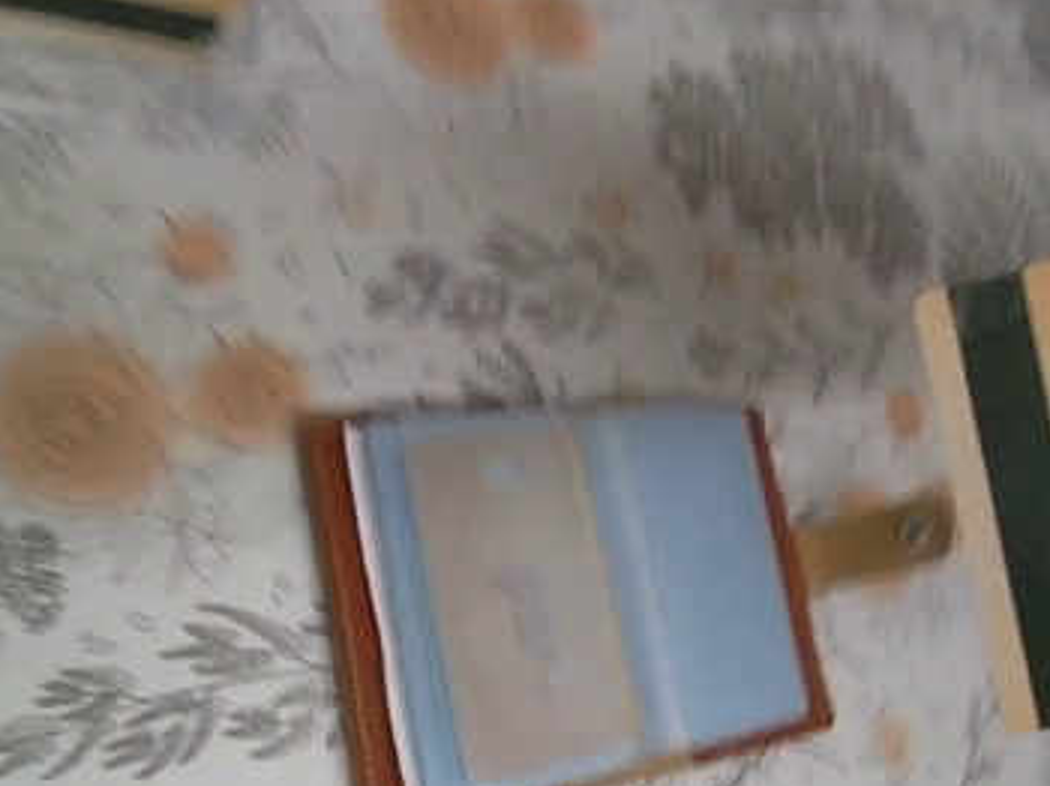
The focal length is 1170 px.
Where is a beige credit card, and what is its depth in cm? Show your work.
Pixel: (538, 670)
Endpoints: (487, 439), (562, 782)
Span in the image = √((562 − 487)² + (782 − 439)²) = 351 px
Actual span ≈ 8.9 cm
Distance from the camera = focal length × actual span / span in the image = 1170 × 8.9 / 351 = 29.7 cm
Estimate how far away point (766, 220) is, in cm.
41.1
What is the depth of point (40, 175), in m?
0.27
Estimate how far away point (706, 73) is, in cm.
41.4
